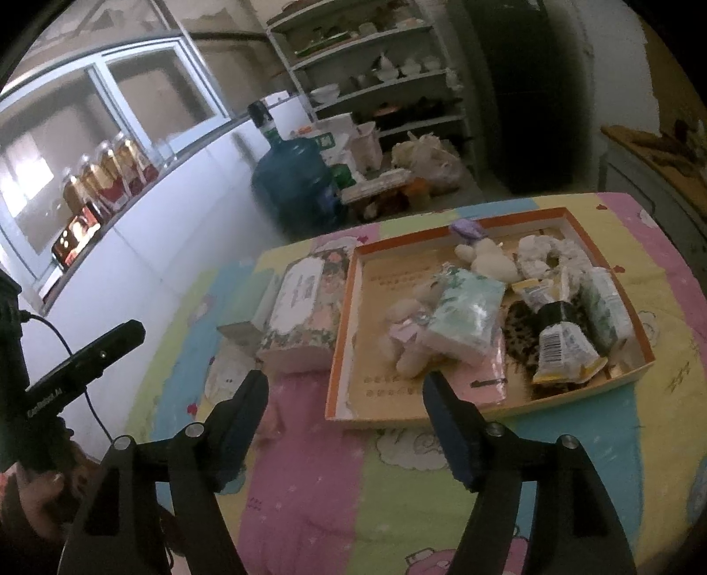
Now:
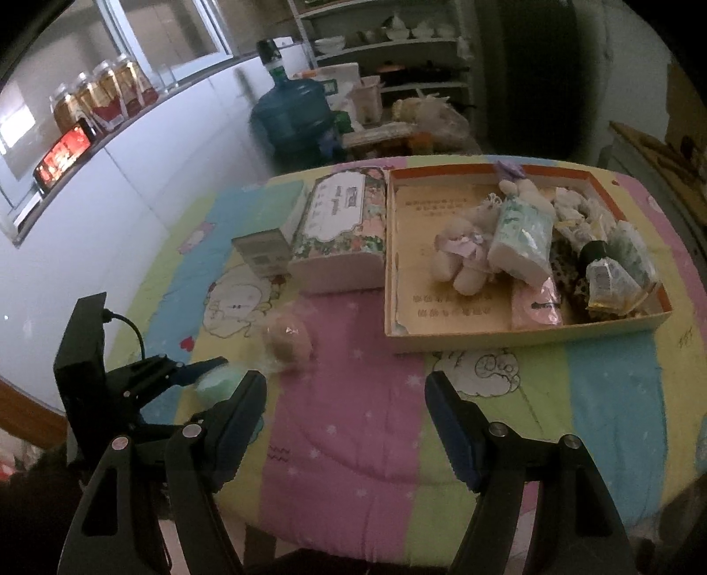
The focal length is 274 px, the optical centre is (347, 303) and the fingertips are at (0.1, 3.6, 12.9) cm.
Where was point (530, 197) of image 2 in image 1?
[483, 262]
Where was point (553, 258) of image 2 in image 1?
[509, 324]
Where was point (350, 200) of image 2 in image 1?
[307, 290]
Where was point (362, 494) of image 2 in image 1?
[313, 541]
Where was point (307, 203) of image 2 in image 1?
[277, 291]
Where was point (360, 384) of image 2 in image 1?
[316, 454]
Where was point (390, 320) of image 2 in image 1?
[335, 404]
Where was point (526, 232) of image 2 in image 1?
[460, 313]
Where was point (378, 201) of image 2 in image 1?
[333, 288]
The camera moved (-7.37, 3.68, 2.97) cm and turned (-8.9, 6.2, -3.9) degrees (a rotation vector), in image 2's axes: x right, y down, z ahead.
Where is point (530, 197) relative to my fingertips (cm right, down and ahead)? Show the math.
In image 1: (483, 262)
Lens distortion: too large to triangulate
Depth by eye ≈ 21.5 cm
Right of the camera ≈ 18.4 cm
Down from the camera ≈ -10.6 cm
From the fingertips = (right, down, depth) - fingertips = (18.4, -10.6, 21.5) - (0.1, 3.6, 12.9) = (18.3, -14.2, 8.6) cm
Between the fingers? no
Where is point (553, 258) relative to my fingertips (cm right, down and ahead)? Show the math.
In image 1: (509, 324)
Lens distortion: too large to triangulate
Depth by eye ≈ 20.5 cm
Right of the camera ≈ 19.8 cm
Down from the camera ≈ -4.3 cm
From the fingertips = (right, down, depth) - fingertips = (19.8, -4.3, 20.5) - (0.1, 3.6, 12.9) = (19.7, -7.9, 7.6) cm
Between the fingers? no
